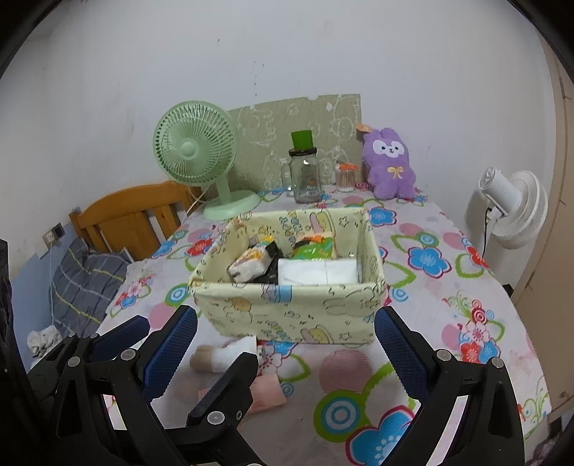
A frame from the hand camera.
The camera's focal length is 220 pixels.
(1) I'd like to know how much farther the spot at (254, 201) is than the spot at (327, 223) from where the camera is. Tell me briefly.
Solution: by 308 mm
(2) From the camera, how far is the spot at (170, 330)? Tell me briefly.
Solution: 83 mm.
(3) Figure out whether the spot at (158, 218) or the spot at (423, 281) is nearer the camera. Tell me briefly.
Solution: The spot at (423, 281), I think.
